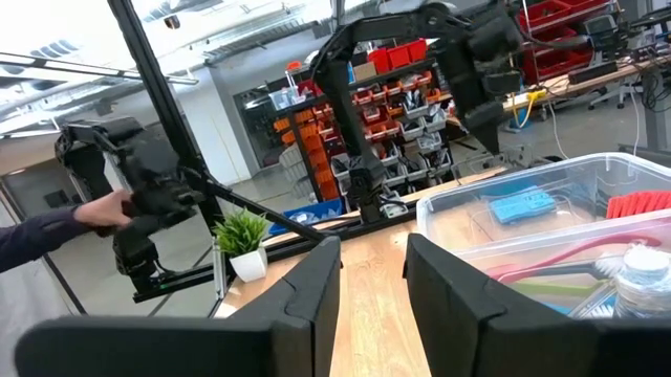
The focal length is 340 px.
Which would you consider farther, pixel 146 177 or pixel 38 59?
pixel 38 59

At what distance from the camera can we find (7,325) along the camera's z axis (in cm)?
187.3

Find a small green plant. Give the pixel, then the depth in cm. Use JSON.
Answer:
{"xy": [243, 241], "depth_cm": 73.2}

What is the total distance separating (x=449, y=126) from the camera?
2.401 metres

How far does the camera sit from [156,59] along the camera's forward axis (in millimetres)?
731

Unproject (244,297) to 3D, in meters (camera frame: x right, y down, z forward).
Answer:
(-0.190, 0.222, 0.693)

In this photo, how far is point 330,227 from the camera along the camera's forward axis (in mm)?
860

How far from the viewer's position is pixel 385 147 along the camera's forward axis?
2.427 m

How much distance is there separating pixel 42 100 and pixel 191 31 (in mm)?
2213

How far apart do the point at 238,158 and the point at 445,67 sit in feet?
16.887

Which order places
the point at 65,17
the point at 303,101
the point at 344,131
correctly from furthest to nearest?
the point at 65,17
the point at 303,101
the point at 344,131

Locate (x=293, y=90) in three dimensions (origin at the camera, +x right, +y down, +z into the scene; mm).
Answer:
(-358, -810, 2749)

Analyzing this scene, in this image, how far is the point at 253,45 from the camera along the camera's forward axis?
5187 mm

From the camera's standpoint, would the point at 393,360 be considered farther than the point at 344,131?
No

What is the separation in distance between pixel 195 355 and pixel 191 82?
5839mm

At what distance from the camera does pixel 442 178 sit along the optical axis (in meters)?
2.457

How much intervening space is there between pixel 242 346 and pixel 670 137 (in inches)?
133.88

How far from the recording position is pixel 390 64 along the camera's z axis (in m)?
2.250
